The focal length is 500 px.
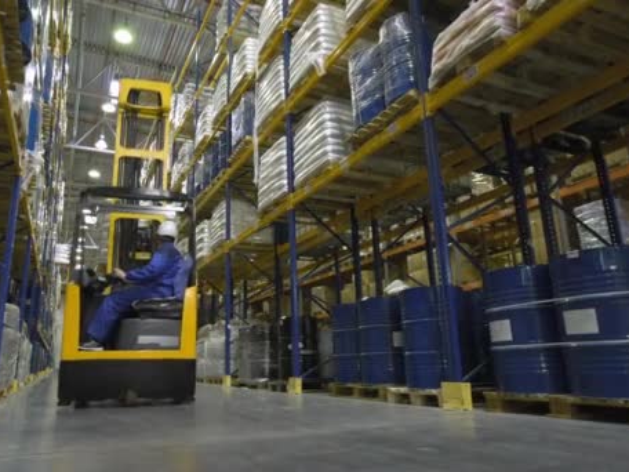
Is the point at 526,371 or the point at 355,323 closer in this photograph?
the point at 526,371

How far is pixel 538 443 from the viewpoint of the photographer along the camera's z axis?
232cm

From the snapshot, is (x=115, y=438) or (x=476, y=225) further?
(x=476, y=225)

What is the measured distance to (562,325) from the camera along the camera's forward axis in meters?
3.44

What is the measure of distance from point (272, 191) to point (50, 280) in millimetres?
9786

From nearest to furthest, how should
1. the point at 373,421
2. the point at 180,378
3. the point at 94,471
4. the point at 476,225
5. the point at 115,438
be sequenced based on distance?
the point at 94,471, the point at 115,438, the point at 373,421, the point at 180,378, the point at 476,225

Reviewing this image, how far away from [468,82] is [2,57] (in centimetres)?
348

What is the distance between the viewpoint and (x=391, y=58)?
490 cm

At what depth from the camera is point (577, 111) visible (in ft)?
15.9

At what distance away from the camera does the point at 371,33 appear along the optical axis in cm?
592

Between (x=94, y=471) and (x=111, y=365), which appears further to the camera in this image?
(x=111, y=365)

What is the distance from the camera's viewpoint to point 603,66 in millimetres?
4393

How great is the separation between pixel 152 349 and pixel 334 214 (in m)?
3.94

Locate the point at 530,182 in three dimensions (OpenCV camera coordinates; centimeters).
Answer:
(285, -70, 690)

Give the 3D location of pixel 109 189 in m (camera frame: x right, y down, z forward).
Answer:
(-2.11, -0.48, 5.00)

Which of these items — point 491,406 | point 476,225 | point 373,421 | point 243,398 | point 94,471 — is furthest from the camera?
point 476,225

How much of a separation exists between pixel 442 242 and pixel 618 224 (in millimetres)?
2493

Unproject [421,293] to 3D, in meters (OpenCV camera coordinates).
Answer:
(0.93, 0.50, 4.50)

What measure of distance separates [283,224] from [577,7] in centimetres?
616

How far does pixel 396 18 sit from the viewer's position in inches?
197

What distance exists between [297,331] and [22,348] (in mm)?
4794

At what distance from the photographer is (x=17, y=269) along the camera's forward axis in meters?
10.9

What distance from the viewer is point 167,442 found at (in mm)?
2445
